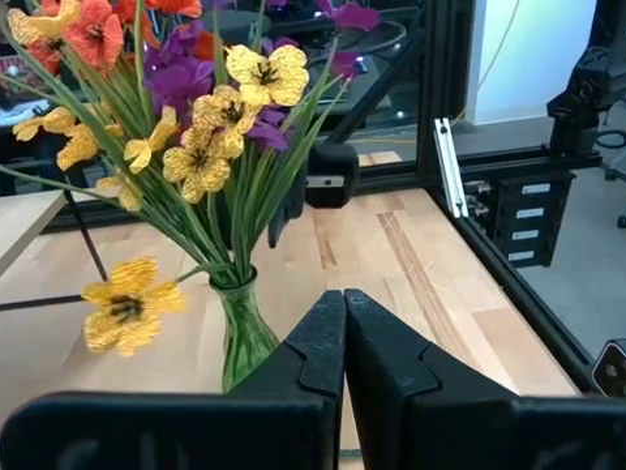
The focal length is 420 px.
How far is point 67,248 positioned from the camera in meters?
0.634

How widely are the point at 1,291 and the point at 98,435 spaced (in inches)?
25.77

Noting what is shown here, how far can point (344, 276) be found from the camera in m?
0.526

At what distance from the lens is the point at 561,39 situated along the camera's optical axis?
323.3cm

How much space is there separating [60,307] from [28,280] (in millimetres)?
102

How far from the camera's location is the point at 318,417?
0.035 meters

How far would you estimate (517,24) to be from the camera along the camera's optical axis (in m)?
3.166

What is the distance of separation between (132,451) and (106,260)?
0.634m

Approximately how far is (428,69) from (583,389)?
461 millimetres

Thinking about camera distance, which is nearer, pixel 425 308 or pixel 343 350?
pixel 343 350

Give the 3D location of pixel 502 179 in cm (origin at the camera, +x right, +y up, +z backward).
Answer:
(32.2, 9.4, -73.4)

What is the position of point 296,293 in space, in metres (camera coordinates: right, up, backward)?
(-0.020, -0.069, -0.504)

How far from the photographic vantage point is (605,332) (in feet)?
5.516

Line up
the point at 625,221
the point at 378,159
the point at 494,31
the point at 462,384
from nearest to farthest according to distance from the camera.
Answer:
the point at 462,384 < the point at 378,159 < the point at 625,221 < the point at 494,31

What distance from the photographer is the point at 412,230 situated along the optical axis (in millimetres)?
610

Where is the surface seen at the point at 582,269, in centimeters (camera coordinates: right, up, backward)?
(126.3, -16.4, -202.9)

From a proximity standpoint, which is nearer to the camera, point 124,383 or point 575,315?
point 124,383

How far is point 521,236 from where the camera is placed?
0.781 m

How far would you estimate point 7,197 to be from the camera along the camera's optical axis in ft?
1.435

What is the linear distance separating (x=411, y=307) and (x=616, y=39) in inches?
20.41

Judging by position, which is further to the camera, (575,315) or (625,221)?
(625,221)

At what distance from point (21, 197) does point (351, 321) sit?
1.562ft

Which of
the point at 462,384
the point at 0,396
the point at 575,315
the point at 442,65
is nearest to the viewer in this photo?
the point at 462,384
